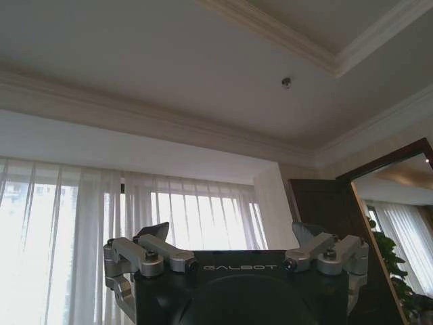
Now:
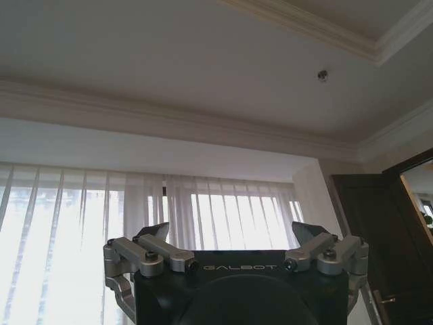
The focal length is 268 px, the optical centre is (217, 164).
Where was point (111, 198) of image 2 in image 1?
[63, 193]
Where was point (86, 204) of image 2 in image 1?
[33, 199]
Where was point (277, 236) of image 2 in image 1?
[235, 237]
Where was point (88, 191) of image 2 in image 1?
[36, 185]
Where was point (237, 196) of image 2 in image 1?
[198, 196]
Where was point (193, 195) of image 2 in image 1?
[153, 193]
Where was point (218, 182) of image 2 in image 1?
[180, 181]
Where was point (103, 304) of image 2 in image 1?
[46, 307]
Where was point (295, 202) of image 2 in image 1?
[255, 204]
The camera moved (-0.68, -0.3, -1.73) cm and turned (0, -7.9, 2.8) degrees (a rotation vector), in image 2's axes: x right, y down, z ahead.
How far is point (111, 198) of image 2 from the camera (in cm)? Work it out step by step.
Same point in image 1: (63, 193)
Lens distortion: small
Without the rotation = (63, 193) rotated by (0, 7.9, -2.8) degrees = (110, 197)
Disparity in x = 110 − 111 = -1 px, too small to triangulate
Depth ≈ 249.8 cm
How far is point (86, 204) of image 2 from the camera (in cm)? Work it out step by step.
Same point in image 1: (33, 199)
Lens distortion: small
Without the rotation = (33, 199) rotated by (0, 7.9, -2.8) degrees = (85, 204)
Disparity in x = 85 − 86 = -1 px, too small to triangulate
Depth ≈ 237.5 cm
